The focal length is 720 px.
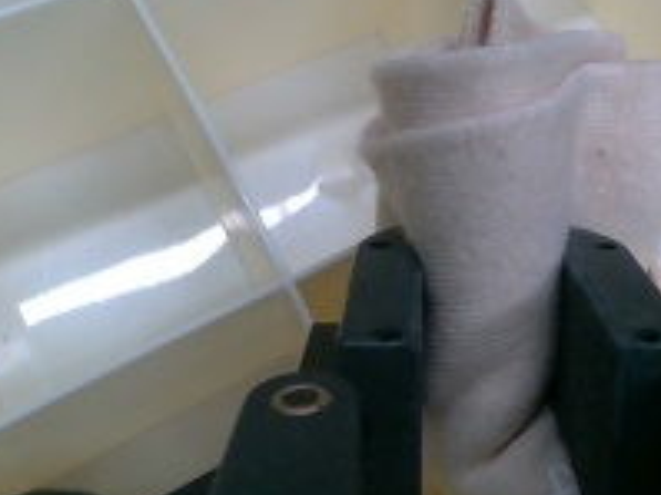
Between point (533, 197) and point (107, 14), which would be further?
point (107, 14)

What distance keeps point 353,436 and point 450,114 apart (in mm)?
41

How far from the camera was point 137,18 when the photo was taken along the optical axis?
0.134 meters

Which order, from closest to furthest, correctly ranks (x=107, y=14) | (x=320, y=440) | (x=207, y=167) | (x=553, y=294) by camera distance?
(x=320, y=440), (x=553, y=294), (x=107, y=14), (x=207, y=167)

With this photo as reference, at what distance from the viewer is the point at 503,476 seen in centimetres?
9.2

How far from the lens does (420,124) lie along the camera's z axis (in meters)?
0.088

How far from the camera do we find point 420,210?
0.089 m

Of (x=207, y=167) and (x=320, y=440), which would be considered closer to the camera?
(x=320, y=440)

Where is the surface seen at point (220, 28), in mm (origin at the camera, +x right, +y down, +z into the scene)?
(-22, -46, 153)

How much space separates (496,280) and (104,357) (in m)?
0.095

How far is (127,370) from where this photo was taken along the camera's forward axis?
0.355 feet

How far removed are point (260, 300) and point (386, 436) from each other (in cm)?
3.9

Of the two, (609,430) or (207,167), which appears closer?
(609,430)

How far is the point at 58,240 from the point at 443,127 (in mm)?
104

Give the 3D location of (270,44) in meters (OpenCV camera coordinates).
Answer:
(-0.013, -0.046, 0.165)

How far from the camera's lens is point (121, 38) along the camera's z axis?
14.1 centimetres

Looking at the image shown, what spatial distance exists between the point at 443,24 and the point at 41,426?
10.6cm

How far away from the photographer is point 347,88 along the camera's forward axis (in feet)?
0.580

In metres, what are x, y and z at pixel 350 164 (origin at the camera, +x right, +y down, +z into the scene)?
(0.005, -0.020, 0.170)

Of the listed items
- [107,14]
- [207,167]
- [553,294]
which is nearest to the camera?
[553,294]

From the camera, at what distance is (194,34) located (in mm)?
151

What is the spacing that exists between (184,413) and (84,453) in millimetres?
20

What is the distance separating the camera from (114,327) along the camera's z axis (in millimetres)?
155
